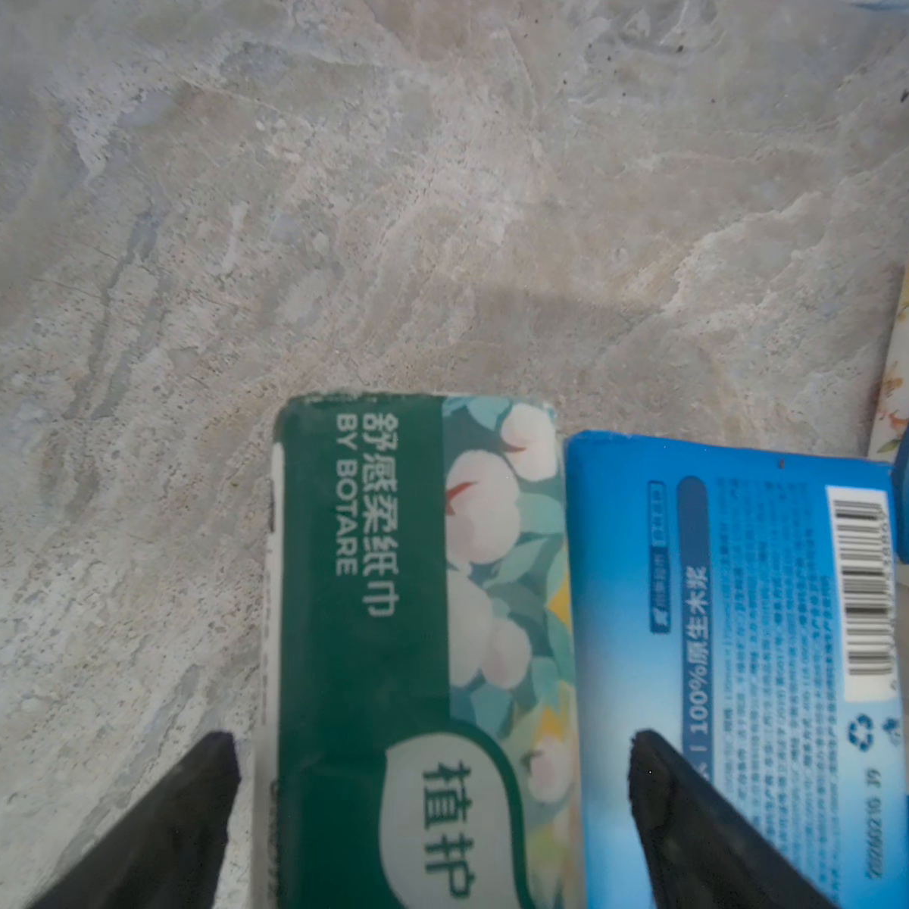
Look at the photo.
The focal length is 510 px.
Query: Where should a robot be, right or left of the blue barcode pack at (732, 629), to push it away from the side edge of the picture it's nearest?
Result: right
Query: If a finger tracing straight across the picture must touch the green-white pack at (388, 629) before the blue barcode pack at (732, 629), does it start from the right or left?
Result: left
